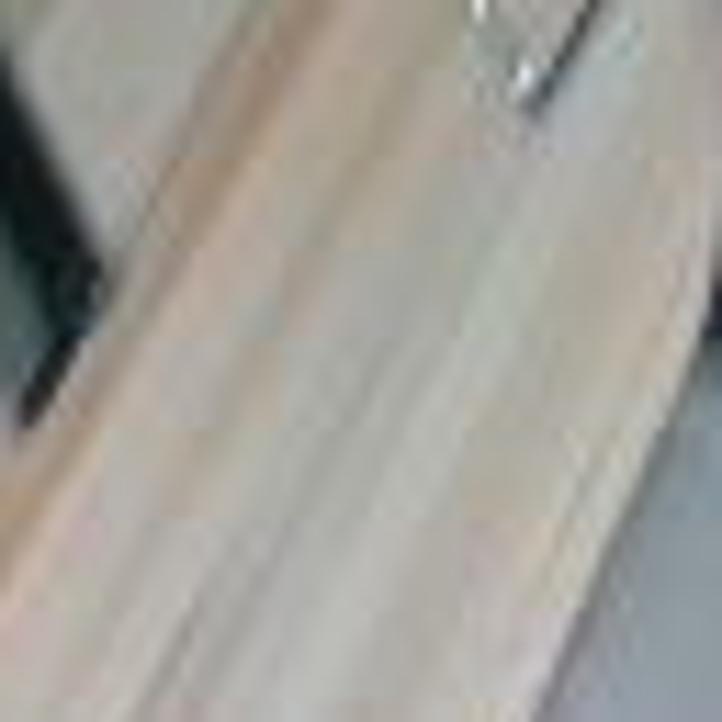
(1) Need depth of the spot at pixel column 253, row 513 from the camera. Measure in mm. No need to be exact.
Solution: about 427 millimeters
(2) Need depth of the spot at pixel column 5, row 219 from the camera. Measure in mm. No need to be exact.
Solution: about 259 millimeters
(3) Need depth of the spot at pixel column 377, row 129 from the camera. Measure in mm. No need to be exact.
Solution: about 425 millimeters
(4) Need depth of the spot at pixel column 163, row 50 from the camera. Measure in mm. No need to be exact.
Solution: about 334 millimeters
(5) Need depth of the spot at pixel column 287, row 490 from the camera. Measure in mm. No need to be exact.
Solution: about 440 millimeters
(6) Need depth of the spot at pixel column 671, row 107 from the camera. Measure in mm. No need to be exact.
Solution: about 620 millimeters
